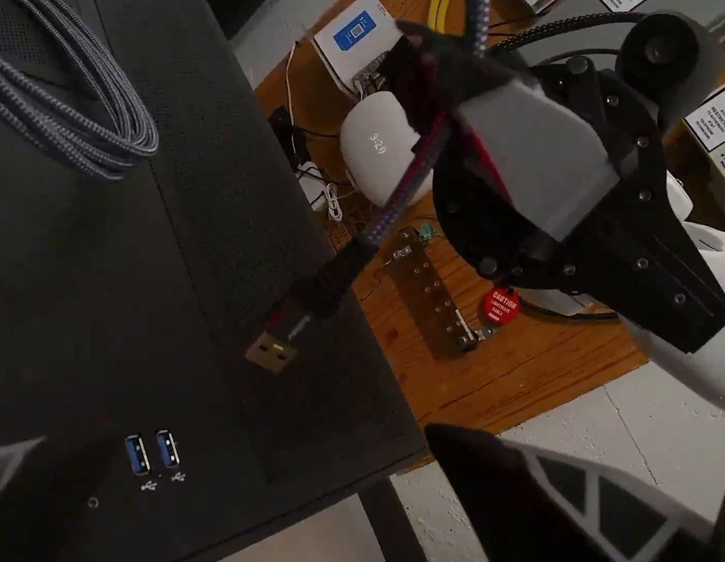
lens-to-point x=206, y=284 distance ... 240 mm
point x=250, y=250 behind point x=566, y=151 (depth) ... 170 mm
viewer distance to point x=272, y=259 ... 302 mm
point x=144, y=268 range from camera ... 211 mm
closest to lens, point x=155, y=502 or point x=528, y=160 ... point x=528, y=160
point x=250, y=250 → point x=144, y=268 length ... 84 mm
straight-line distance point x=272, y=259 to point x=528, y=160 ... 209 mm
